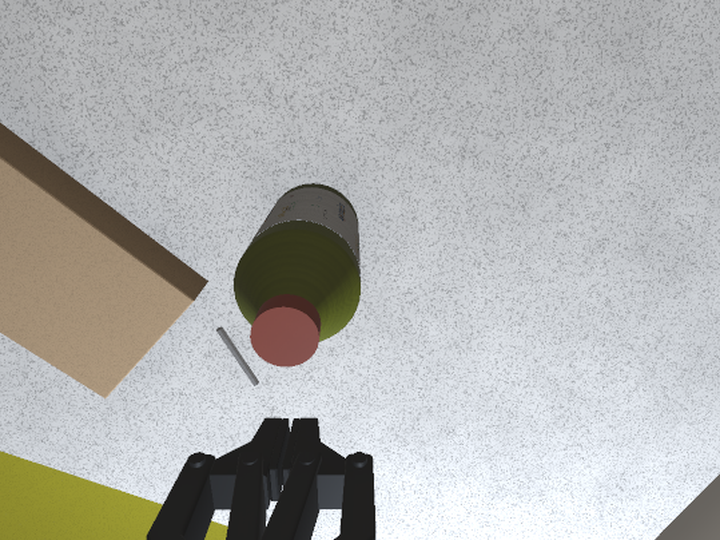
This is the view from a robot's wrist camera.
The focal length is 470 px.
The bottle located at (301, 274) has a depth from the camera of 0.227 metres.
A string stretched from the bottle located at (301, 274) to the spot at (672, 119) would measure 0.301 metres.
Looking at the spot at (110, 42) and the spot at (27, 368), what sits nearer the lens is the spot at (110, 42).
